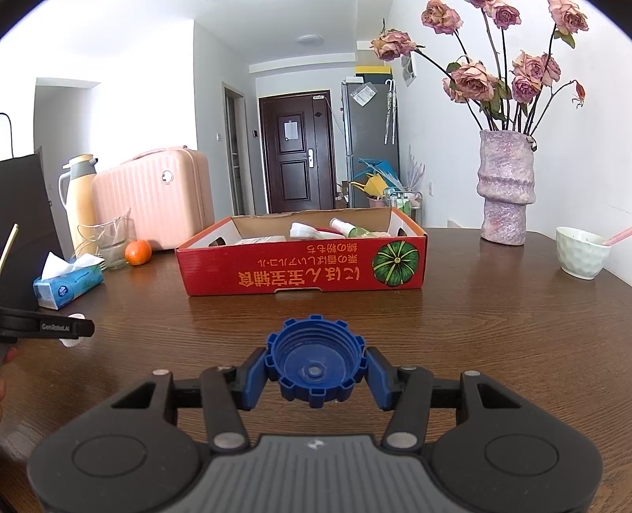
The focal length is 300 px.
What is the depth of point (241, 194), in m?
3.826
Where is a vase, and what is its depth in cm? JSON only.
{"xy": [505, 173], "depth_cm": 46.1}
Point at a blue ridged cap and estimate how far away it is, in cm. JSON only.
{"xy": [316, 360], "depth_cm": 14.0}
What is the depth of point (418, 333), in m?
0.274
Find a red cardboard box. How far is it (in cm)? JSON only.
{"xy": [213, 268], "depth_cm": 36.6}
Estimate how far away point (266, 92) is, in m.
4.011
